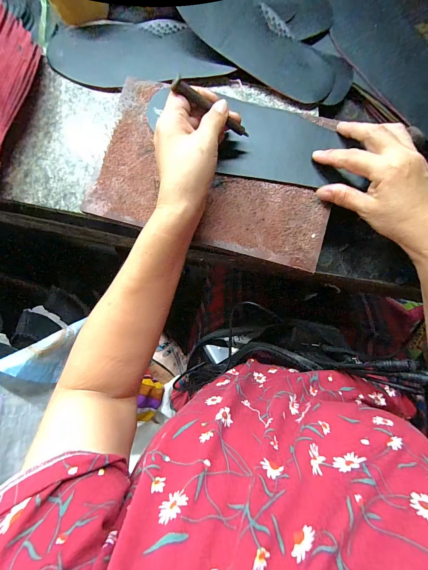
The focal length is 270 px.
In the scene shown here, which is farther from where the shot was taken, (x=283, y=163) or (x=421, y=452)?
(x=283, y=163)

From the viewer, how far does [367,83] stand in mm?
338

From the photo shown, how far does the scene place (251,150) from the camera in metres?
0.316

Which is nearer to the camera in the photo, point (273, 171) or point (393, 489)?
point (393, 489)

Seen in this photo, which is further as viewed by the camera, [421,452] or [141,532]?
[421,452]

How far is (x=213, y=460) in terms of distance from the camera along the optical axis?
0.199 meters

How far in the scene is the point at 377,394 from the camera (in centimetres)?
31.7

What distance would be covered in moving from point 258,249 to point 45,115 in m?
0.336

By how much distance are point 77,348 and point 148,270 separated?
10.6cm

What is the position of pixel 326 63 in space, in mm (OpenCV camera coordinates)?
(141, -276, 337)

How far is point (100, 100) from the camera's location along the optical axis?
35.9 centimetres

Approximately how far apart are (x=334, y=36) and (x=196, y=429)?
1.599 ft

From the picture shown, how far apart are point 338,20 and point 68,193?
0.411m

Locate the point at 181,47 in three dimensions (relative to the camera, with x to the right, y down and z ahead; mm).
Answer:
(-41, -302, 343)

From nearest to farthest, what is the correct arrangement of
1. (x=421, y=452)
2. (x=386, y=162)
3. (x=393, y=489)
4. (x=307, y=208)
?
1. (x=393, y=489)
2. (x=421, y=452)
3. (x=386, y=162)
4. (x=307, y=208)

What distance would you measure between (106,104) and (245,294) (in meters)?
0.381

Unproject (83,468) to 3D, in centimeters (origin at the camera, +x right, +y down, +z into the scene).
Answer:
(-8.9, 12.6, 18.5)

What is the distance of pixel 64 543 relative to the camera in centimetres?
14.7

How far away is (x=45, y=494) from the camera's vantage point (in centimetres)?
16.7

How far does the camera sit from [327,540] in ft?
0.465

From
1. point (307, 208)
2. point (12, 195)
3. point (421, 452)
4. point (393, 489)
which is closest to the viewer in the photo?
point (393, 489)

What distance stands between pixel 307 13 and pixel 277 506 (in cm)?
51.7

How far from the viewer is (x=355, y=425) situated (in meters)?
0.232
